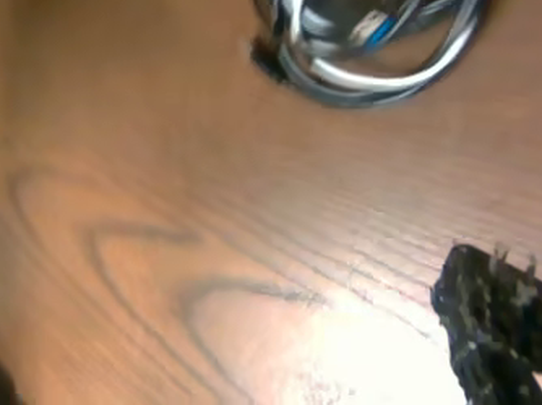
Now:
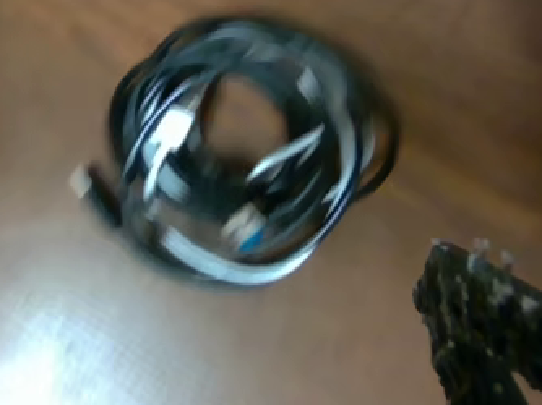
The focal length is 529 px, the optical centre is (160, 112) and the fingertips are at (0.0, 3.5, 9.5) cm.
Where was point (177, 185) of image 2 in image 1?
[322, 22]
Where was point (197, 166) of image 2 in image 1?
[335, 0]
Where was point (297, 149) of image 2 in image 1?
out of view
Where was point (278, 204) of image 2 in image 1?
[403, 2]
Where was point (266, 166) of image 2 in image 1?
out of view
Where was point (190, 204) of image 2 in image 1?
[334, 34]
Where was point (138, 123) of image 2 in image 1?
out of view
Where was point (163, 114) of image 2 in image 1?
out of view
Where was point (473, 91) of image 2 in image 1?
out of view
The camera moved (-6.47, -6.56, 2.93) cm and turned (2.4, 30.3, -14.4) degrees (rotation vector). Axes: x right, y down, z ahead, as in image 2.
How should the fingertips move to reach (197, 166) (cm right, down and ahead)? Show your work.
Match in image 1: (335, 0)
Lens distortion: small
Corrected for the turn = (335, 0) rotated by (-2.4, -30.3, 14.4) degrees = (69, 37)
Disparity in y = 37 − 166 = -129 px
Pixels from centre = 37 − 112 = -75 px
Depth = (focal length × move down − pixels from centre × move ahead) ÷ disparity = (529 × (-6.56) − (-75) × 2.93) ÷ (-129) = (-3470.24 − (-219.75)) ÷ (-129) = -3250.49 ÷ (-129) = 25.2 cm
Right of the camera = (x − centre x) × depth ÷ focal length = (197 − 160) × 25.2 ÷ 529 = 1.8 cm
Down from the camera = (y − centre y) × depth ÷ focal length = (166 − 112) × 25.2 ÷ 529 = 2.6 cm
Offset = (right, down, depth) − fingertips = (1.8, 2.6, 25.2) − (0.0, 3.5, 9.5) = (1.8, -0.9, 15.7) cm
Would closing now pinch that exact spot? no
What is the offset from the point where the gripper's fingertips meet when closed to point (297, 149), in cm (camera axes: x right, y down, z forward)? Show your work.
Match in image 1: out of view, so can't triangulate
Depth by eye ≈ 23.5 cm
Right of the camera = (x − centre x) × depth ÷ focal length = (297 − 160) × 23.5 ÷ 529 = 6.1 cm
Down from the camera = (y − centre y) × depth ÷ focal length = (149 − 112) × 23.5 ÷ 529 = 1.6 cm
Offset = (right, down, depth) − fingertips = (6.1, 1.6, 23.5) − (0.0, 3.5, 9.5) = (6.1, -1.9, 14.0) cm
Would closing now pinch that exact spot? no
